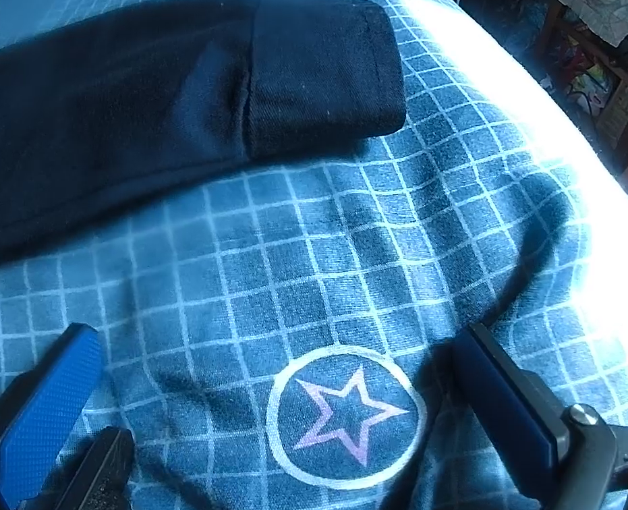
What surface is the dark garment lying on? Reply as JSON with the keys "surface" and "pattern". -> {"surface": "blue fabric cover", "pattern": "pale grid lines"}
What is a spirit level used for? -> A spirit level is used to check whether a surface is perfectly horizontal or vertical.
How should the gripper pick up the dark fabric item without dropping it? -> Pinch a thick fold firmly
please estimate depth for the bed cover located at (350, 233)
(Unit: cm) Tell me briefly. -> Maybe 12 cm.
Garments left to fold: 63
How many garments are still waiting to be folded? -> There are 63 garments left to fold.
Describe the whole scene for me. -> A dark piece of folded fabric lies across a blue cloth with a pale grid pattern and a star inside a circle. Two gripper fingers with blue pads reach in from the lower left and right. Bright light falls along the right side, and some clutter is visible in the top right corner.
